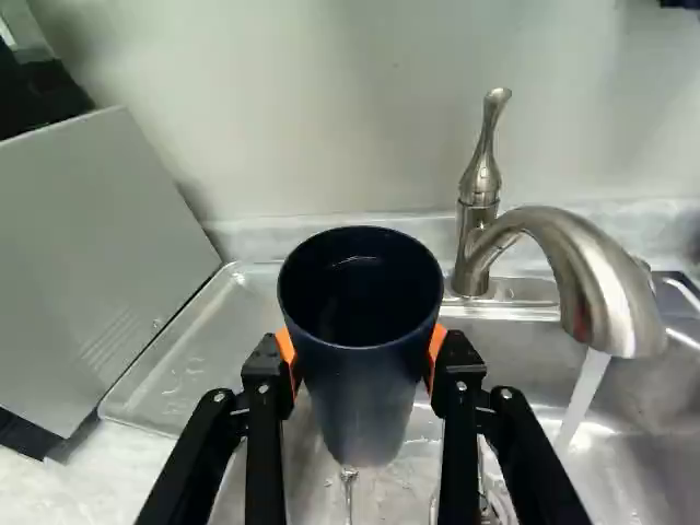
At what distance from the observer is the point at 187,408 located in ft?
1.145

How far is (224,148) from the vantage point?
1.494 feet

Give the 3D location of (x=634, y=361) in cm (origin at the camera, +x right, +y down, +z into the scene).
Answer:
(37.6, 11.9, 34.7)

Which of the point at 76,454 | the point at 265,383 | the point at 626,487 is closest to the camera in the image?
the point at 265,383

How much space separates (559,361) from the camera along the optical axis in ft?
1.287

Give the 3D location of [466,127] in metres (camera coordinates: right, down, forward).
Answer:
(0.151, -0.208, 0.368)

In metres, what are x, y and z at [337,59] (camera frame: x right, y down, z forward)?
(-0.029, -0.285, 0.344)

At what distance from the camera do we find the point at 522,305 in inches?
14.90

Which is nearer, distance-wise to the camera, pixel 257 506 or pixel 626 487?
pixel 257 506

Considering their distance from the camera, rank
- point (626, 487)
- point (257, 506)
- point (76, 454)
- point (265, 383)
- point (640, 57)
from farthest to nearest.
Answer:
point (626, 487) → point (76, 454) → point (640, 57) → point (265, 383) → point (257, 506)

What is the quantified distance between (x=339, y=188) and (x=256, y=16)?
9.67 inches

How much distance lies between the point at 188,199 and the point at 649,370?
2.699ft

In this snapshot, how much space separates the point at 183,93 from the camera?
1.333 feet

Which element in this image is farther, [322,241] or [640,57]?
[640,57]

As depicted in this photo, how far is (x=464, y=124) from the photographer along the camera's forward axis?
1.200ft

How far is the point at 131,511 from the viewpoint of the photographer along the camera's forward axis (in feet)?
0.867

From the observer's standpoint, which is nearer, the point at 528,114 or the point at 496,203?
the point at 496,203

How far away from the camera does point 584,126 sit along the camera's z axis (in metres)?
0.340

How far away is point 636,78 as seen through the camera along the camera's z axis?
0.974 ft

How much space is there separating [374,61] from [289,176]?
220mm

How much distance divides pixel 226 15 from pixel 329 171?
23.4cm

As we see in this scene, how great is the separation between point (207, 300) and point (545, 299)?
22.63 inches

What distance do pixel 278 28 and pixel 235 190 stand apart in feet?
0.891
